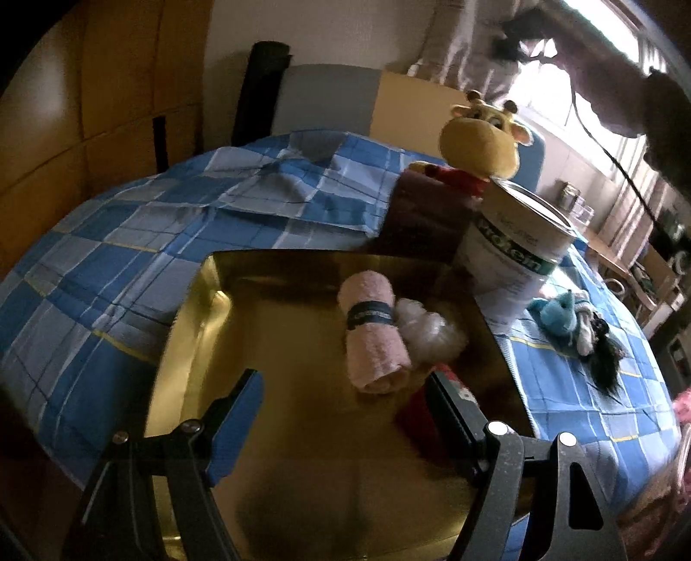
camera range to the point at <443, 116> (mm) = 756
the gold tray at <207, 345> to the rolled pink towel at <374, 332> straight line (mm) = 157
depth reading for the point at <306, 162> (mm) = 587
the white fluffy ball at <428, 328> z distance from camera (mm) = 231
